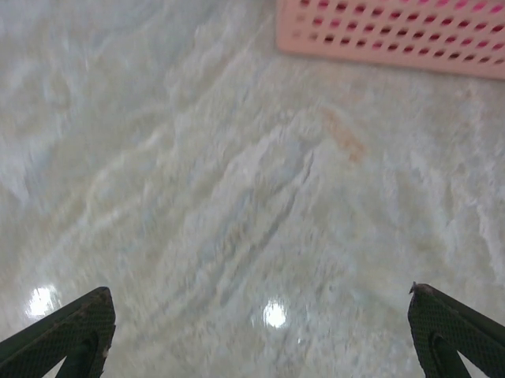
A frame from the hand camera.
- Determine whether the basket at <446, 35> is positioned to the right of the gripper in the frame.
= yes
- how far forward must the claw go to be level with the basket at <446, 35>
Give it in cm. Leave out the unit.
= 21.0
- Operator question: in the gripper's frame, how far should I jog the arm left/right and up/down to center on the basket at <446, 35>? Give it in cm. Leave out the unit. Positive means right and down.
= (15.2, -7.7)
